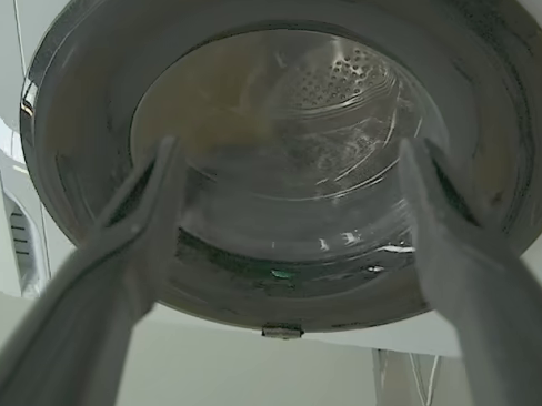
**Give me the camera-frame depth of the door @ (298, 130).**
It's 55 centimeters away.

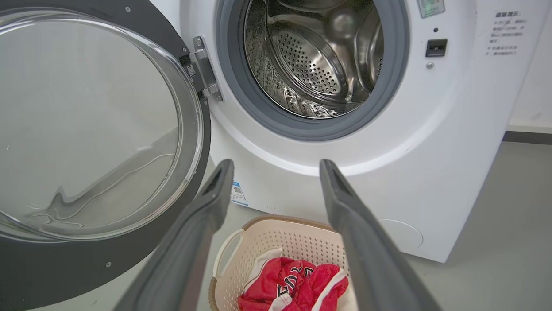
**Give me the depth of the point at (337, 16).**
It's 64 centimeters away.

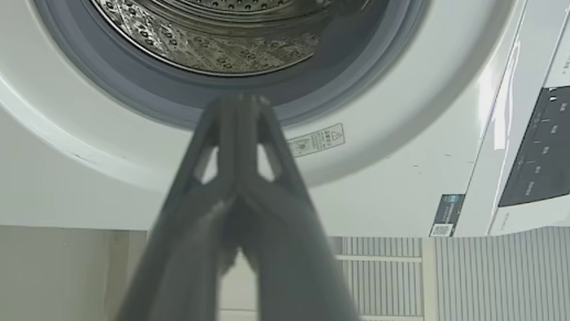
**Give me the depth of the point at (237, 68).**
It's 56 centimeters away.

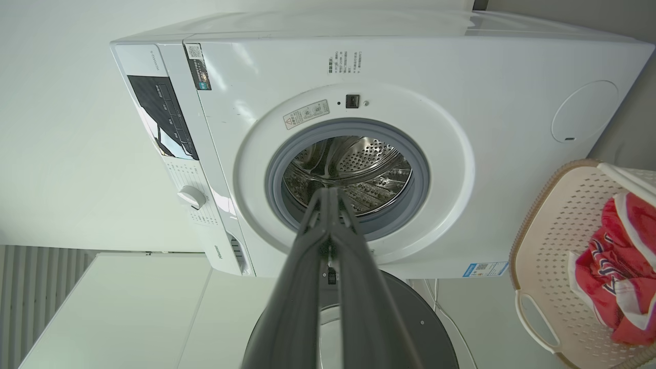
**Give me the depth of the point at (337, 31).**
It's 37 centimeters away.

